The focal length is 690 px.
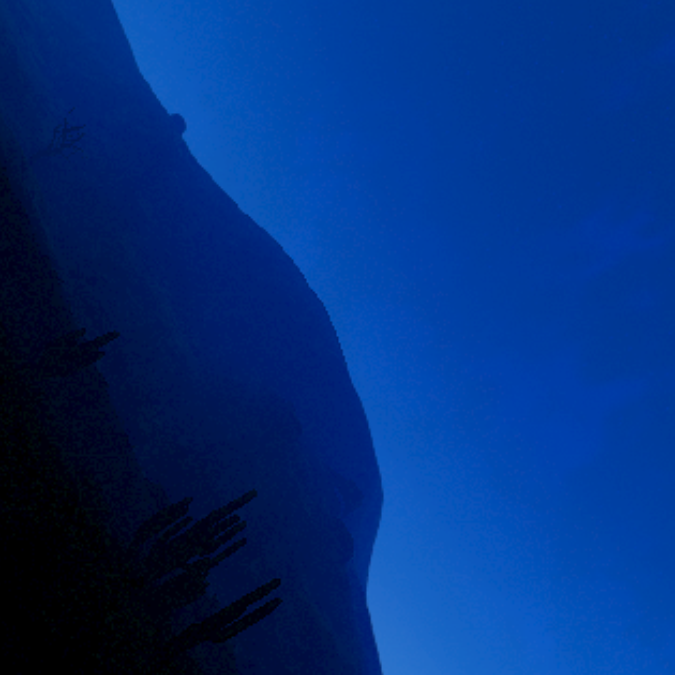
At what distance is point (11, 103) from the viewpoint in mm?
68655

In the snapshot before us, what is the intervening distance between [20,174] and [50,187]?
12.6 meters

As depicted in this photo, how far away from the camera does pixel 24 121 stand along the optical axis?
227 ft

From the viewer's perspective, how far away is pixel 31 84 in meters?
75.7

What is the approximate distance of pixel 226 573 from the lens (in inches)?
2081

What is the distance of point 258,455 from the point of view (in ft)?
218

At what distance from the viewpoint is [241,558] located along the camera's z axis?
55006 millimetres

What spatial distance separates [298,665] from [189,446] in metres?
20.9

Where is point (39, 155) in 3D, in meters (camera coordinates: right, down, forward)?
(-27.57, -16.58, 63.74)

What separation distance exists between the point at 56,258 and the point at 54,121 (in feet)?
93.7

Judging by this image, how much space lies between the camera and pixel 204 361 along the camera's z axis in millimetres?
77951

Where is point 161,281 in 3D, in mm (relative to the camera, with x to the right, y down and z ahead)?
(-19913, -6076, 77298)

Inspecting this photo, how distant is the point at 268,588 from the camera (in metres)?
16.9

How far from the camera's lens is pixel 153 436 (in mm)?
55655

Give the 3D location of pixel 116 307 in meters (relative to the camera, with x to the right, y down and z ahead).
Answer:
(-20.18, -2.65, 61.75)

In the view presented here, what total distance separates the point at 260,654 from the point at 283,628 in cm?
379
